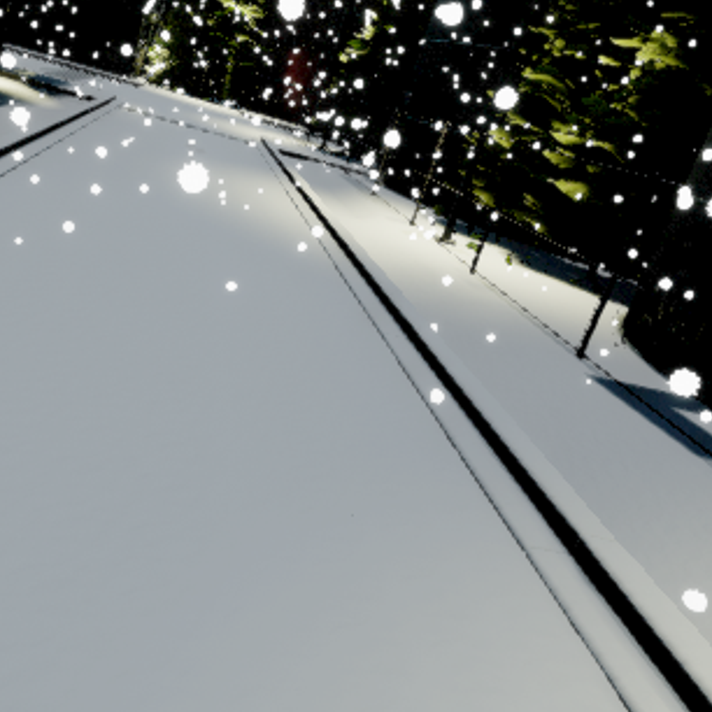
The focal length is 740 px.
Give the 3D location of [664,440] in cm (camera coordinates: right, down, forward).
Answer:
(383, 105, 1032)

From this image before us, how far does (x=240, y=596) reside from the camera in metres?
4.66

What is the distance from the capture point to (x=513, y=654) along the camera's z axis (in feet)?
16.9

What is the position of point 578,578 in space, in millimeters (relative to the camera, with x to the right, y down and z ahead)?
(1670, 1711, 6263)

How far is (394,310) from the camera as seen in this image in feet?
39.2

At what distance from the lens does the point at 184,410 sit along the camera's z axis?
6704mm

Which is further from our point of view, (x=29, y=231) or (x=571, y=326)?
(x=571, y=326)

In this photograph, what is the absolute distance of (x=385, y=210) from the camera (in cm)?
2445

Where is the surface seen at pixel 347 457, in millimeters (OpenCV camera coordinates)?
(-118, 916, 6984)

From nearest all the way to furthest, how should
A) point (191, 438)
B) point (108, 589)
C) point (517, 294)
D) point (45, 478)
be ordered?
1. point (108, 589)
2. point (45, 478)
3. point (191, 438)
4. point (517, 294)

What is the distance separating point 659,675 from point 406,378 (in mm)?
4806

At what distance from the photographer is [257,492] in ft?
19.2

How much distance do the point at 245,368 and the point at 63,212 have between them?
582cm

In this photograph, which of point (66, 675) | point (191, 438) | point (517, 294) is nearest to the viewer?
point (66, 675)

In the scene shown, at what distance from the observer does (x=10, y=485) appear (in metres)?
4.80

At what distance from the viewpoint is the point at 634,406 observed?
37.6ft

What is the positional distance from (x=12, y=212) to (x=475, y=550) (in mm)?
8680

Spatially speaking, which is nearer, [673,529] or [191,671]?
[191,671]

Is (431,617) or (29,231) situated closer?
(431,617)

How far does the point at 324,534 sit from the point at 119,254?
21.6ft

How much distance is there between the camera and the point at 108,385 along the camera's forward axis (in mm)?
6632

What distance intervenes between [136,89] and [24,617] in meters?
48.8

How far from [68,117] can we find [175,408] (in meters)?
18.1
